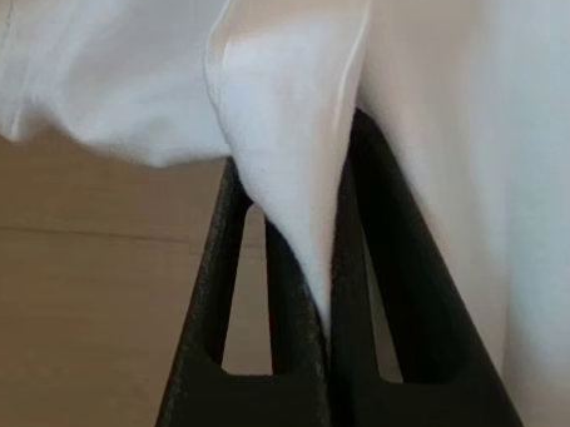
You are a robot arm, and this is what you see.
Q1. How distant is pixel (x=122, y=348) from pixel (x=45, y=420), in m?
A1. 0.104 m

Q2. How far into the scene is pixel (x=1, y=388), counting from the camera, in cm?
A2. 80.1 cm

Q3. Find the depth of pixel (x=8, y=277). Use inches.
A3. 31.7 in

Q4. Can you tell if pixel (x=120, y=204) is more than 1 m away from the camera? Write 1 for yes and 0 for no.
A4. 0

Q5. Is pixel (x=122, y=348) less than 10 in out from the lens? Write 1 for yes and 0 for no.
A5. 0

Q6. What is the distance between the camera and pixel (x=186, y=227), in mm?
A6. 792 mm

